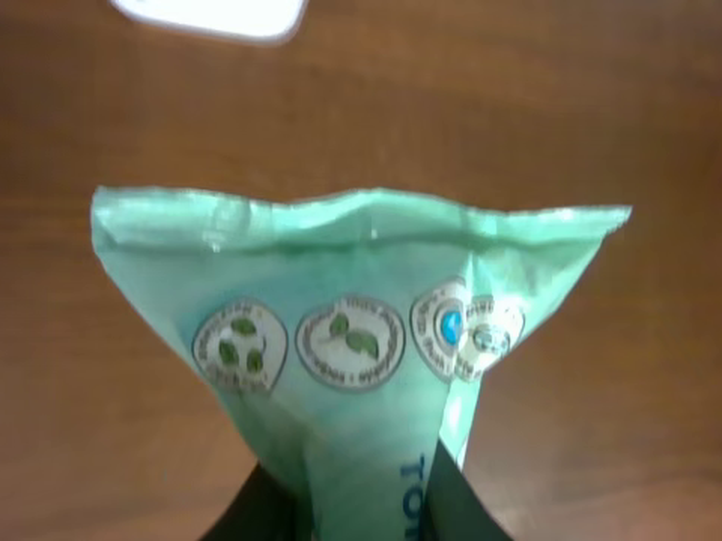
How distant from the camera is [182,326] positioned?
0.089 meters

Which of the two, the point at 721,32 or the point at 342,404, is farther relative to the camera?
the point at 721,32

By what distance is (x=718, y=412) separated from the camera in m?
0.372

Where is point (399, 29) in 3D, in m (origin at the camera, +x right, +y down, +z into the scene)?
(0.024, -0.150, 0.302)

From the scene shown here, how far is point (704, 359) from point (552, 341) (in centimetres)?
15.0

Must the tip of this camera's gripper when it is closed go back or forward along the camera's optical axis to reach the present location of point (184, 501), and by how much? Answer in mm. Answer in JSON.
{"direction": "forward", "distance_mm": 135}

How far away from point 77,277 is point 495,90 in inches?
10.69

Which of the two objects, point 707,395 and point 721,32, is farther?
point 721,32

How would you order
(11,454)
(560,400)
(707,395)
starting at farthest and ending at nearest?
(707,395) → (560,400) → (11,454)

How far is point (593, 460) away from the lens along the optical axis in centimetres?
32.2

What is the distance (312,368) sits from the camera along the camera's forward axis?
78mm

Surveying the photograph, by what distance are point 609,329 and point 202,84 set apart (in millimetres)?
304

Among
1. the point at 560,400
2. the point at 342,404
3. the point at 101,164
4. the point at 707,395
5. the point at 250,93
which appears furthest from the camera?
the point at 707,395

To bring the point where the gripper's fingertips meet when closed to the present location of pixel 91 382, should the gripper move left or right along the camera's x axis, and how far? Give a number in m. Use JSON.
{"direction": "left", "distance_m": 0.123}

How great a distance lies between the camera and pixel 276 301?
85 millimetres

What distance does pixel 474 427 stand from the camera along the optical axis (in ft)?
0.957

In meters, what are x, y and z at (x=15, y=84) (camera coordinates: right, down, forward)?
(-0.159, -0.086, 0.223)

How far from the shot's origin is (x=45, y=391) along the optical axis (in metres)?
0.215

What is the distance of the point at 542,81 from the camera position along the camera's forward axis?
0.340 m

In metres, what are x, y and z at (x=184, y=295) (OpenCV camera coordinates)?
(-0.033, 0.005, 0.090)

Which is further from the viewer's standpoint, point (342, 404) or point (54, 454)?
point (54, 454)

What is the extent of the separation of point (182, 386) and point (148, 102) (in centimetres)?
14.2

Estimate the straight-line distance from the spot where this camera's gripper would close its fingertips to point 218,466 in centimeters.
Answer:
17.0

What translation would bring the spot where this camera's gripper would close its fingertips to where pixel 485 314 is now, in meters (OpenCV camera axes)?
(0.026, -0.025, 0.002)

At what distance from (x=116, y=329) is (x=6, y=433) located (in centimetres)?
6.1

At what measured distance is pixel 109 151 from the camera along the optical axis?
0.770ft
